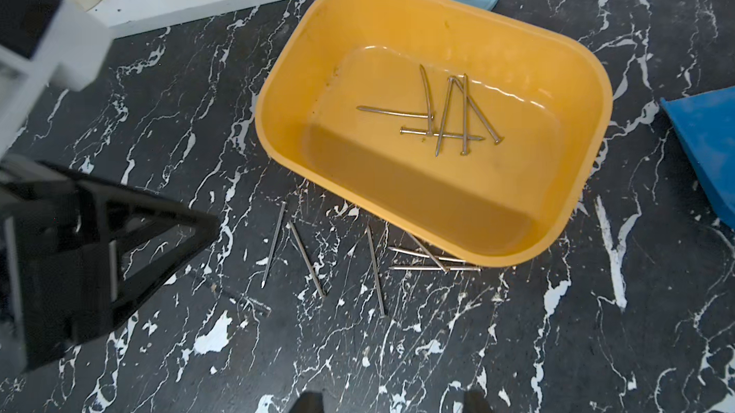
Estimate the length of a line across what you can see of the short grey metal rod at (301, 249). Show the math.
True size ≈ 7.2 cm
Edges: (288, 222), (324, 296)
Size in pixels = √((324 − 288)² + (296 − 222)²) = 82 px
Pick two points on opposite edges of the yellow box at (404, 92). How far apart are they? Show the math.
True size ≈ 24.8 cm
Edges: (292, 35), (584, 183)
Size in pixels = √((584 − 292)² + (183 − 35)²) = 327 px
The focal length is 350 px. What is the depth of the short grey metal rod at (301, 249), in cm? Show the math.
Depth = focal length × true size ÷ size in pixels = 350 × 7.2 ÷ 82 = 30.7 cm
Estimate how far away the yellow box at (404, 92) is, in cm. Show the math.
Depth = focal length × true size ÷ size in pixels = 350 × 24.8 ÷ 327 = 26.5 cm
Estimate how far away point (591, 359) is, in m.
0.25
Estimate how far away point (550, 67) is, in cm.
26.6
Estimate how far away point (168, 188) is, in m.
0.36
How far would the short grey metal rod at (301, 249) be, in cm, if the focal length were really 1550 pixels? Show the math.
Depth = focal length × true size ÷ size in pixels = 1550 × 7.2 ÷ 82 = 136.1 cm
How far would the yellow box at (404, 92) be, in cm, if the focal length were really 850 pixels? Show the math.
Depth = focal length × true size ÷ size in pixels = 850 × 24.8 ÷ 327 = 64.5 cm
